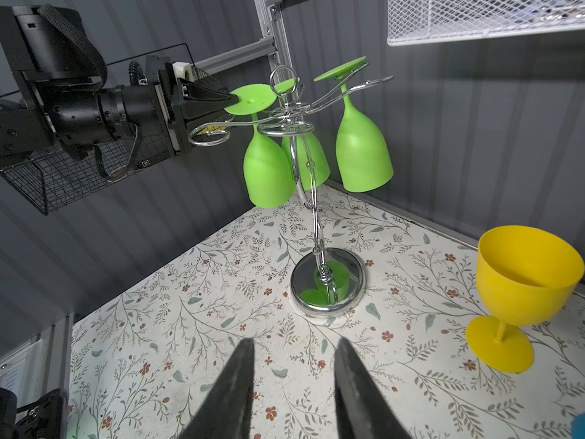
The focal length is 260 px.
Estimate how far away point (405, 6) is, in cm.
30.1
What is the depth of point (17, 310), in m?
0.56
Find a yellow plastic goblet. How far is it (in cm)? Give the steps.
Position in the image: (529, 272)
Edge pixels: (476, 354), (546, 231)
Size in pixels = sqrt((546 - 476)^2 + (354 - 231)^2) = 142 px
Actual size ≈ 18.3 cm
Distance from the camera = focal length * actual size / size in pixels = 260 * 18.3 / 142 = 33.5 cm
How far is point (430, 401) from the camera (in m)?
0.33
